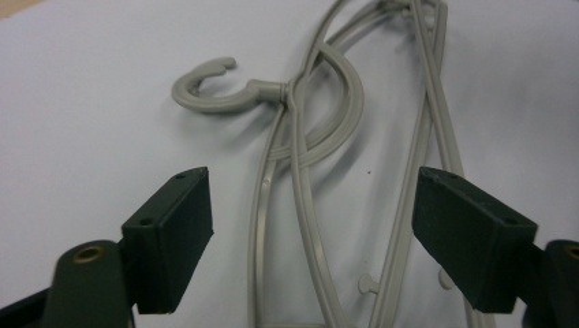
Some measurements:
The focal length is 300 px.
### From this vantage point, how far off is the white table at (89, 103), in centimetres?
22.8 cm

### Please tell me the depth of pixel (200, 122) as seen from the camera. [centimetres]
22.4 cm

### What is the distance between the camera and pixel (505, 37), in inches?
12.0 in

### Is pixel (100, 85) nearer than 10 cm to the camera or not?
No

